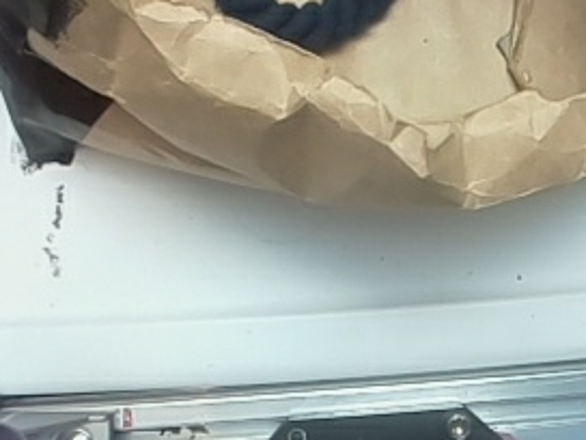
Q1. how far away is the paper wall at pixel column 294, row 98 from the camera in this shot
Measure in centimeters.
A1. ~18.4 centimeters

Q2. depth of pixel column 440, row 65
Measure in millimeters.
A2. ~284 millimeters

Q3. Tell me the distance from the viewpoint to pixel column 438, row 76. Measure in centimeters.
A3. ~28.4 centimeters

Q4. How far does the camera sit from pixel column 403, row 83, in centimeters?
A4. ~28.4 centimeters

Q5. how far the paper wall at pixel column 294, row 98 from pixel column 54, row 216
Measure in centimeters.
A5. ~15.6 centimeters

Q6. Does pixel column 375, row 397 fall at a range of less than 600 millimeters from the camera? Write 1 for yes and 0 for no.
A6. 1

